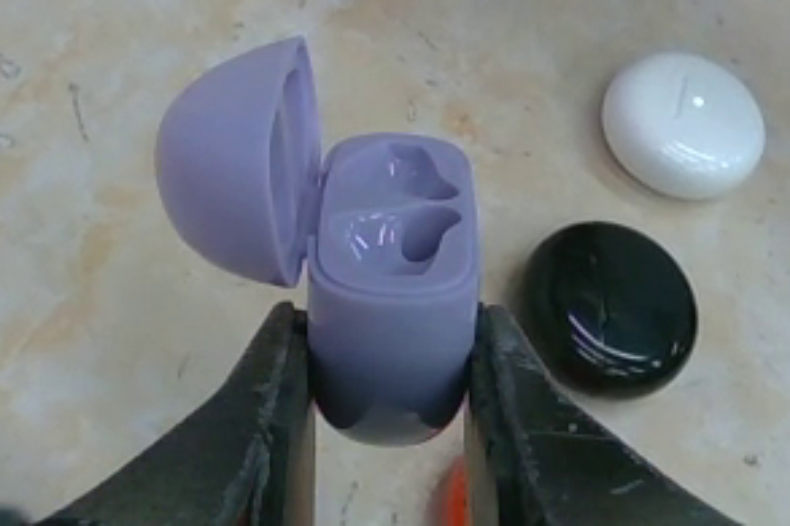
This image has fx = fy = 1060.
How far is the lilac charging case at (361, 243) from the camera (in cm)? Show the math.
Real span ≈ 4.6 cm
Endpoints: (219, 65), (465, 373)
Span in the image = √((465 − 219)² + (373 − 65)²) = 394 px
Distance = focal length × real span ÷ span in the image = 1060 × 4.6 ÷ 394 = 12.4 cm
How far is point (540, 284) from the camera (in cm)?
27.3
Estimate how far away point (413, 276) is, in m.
0.117
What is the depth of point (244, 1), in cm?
32.3
